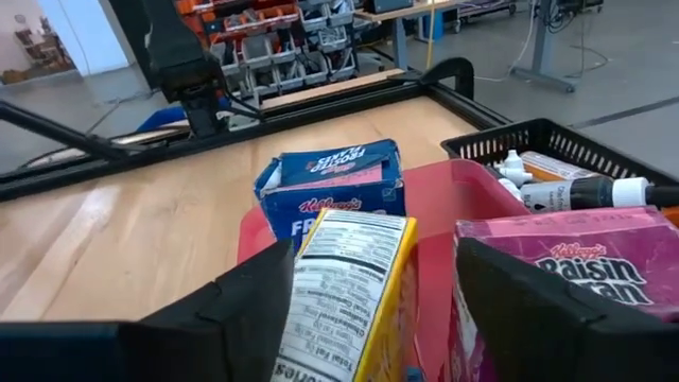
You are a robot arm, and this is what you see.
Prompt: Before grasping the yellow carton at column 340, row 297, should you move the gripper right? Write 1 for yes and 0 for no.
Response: 0

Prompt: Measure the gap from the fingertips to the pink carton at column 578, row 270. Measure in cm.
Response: 6

